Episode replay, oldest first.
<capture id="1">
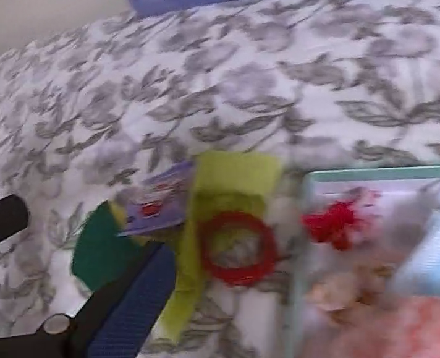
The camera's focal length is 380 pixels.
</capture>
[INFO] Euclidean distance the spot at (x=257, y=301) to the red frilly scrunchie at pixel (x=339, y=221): 0.087 m
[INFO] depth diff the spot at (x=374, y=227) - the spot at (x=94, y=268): -0.057 m
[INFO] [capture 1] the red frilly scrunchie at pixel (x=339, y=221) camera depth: 0.239 m
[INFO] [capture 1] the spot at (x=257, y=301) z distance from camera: 0.268 m
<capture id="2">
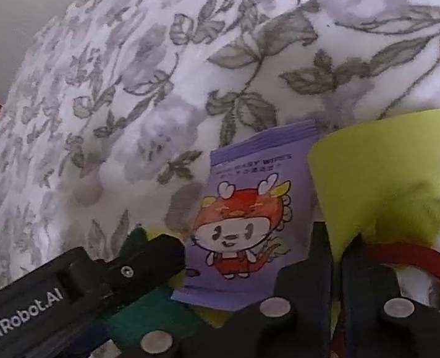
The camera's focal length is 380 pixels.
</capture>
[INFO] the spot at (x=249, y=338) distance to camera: 0.075 m
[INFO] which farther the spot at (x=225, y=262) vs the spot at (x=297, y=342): The spot at (x=225, y=262)
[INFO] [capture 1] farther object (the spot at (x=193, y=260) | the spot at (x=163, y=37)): The spot at (x=163, y=37)
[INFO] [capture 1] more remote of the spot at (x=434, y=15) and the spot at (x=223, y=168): The spot at (x=434, y=15)
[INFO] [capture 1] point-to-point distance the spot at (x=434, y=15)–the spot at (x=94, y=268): 0.415 m
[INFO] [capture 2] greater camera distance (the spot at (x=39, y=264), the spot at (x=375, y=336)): The spot at (x=39, y=264)
